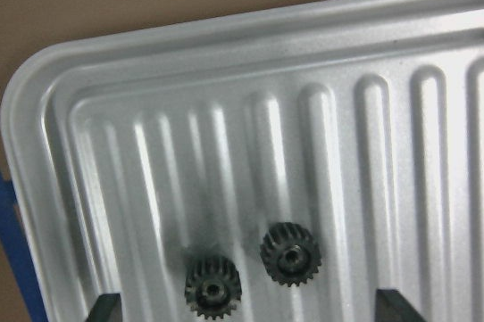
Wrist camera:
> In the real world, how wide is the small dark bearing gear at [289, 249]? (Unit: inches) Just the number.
0.8
